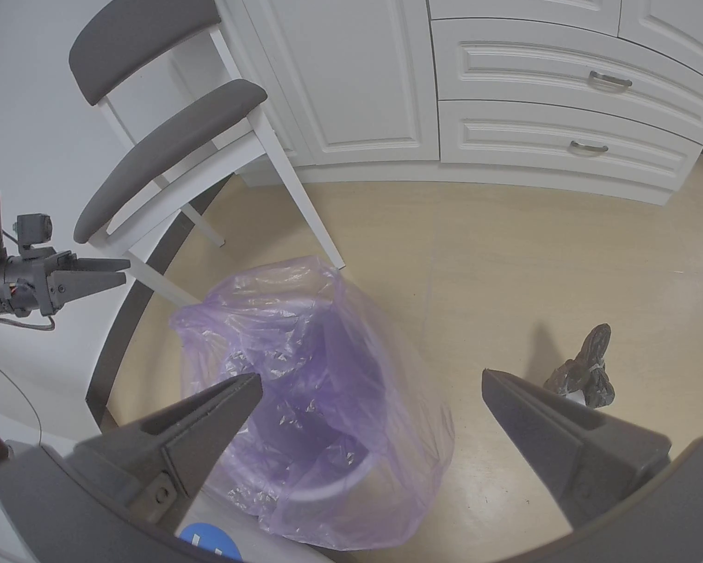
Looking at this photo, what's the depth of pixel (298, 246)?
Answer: Somewhere near 69.4 cm.
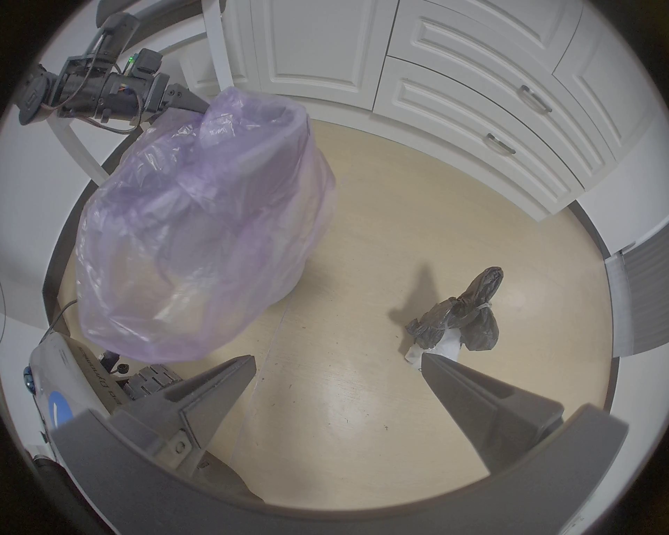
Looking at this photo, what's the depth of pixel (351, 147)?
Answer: Somewhere near 48.7 cm.
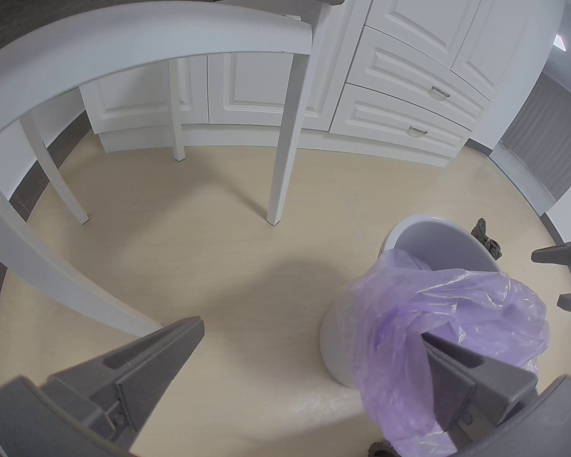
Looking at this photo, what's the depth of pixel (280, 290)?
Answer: Somewhere near 37.6 cm.
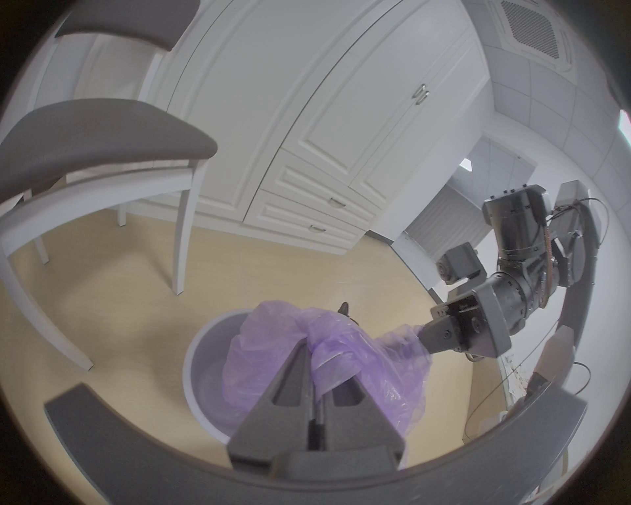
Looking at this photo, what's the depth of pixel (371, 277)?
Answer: Somewhere near 130.4 cm.
